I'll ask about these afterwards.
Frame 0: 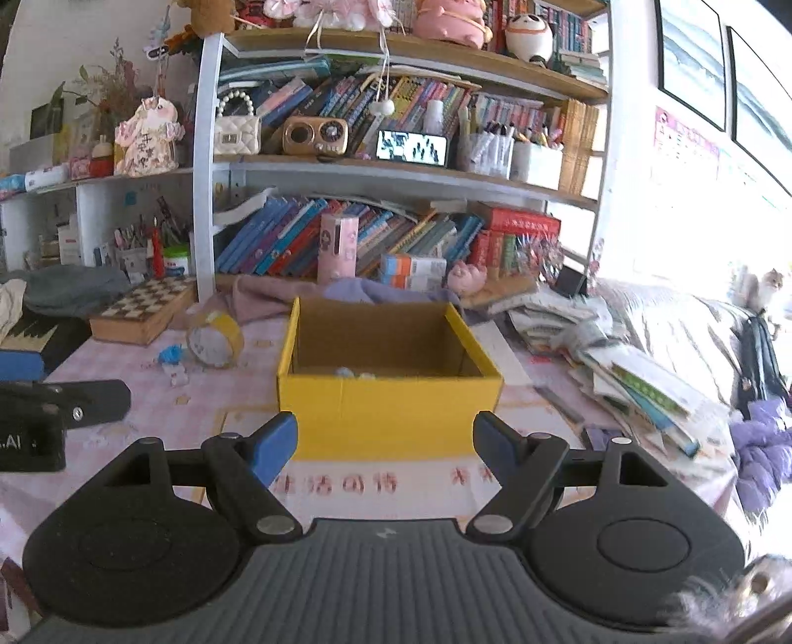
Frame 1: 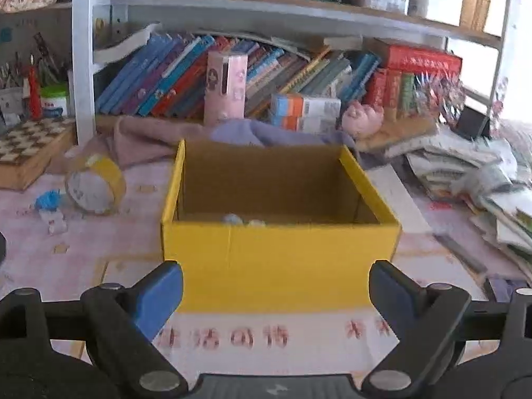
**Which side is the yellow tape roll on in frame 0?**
left

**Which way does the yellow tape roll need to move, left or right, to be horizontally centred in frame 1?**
right

